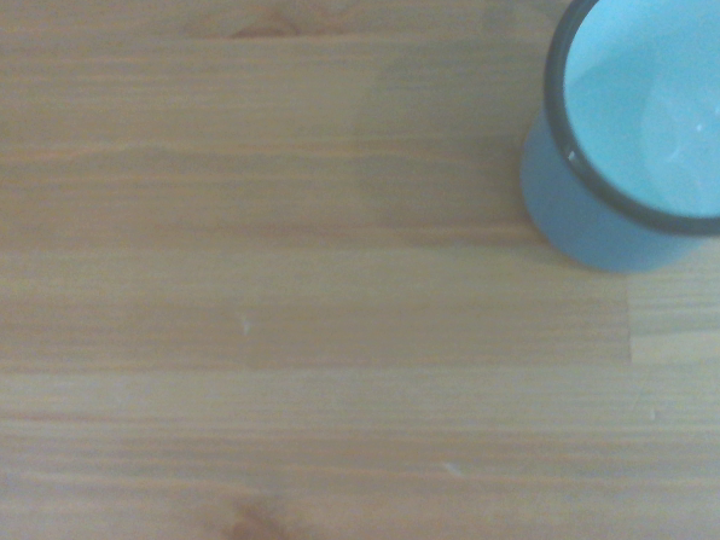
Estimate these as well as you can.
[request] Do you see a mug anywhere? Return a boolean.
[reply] true
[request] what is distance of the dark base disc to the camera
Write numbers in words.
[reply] no dark base disc visible
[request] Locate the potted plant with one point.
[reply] no potted plant in view
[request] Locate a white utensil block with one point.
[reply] not found
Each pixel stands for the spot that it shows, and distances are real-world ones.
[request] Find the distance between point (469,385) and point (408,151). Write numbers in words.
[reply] four inches
